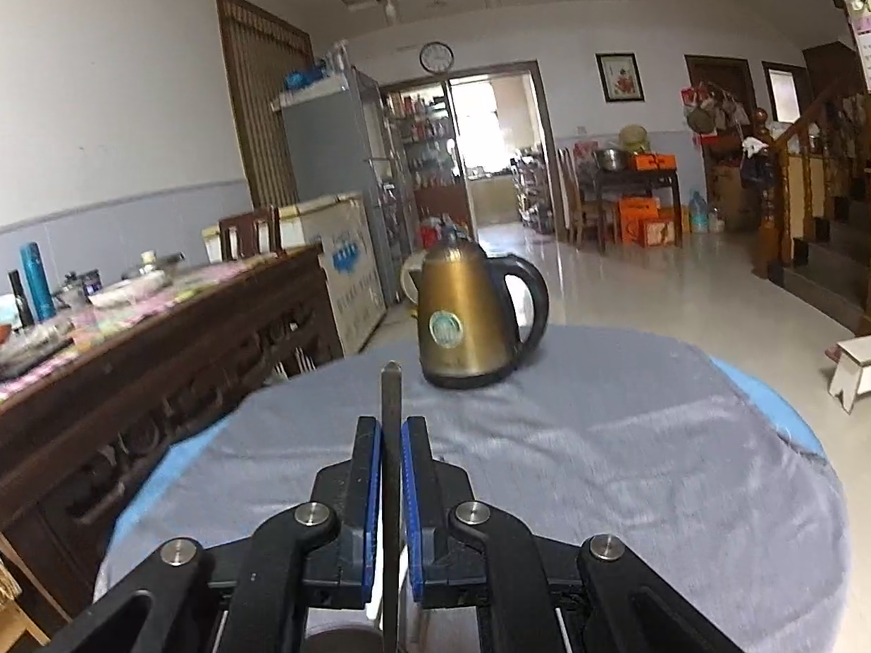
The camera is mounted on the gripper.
(1) How long would a straight line from the dark wooden sideboard located at (43, 471) to the gold kettle located at (469, 341) be in cm?
Solution: 59.3cm.
(2) 8cm: is the gold kettle located at (469, 341) wider than that?
Solution: Yes.
(3) Can you see whether the gold kettle located at (469, 341) or the grey cloth located at (622, 433) is farther from the camera?
Solution: The gold kettle.
(4) How much distance separates the camera from the dark wooden sideboard located at (43, 471) in cm?
Solution: 36.5cm.
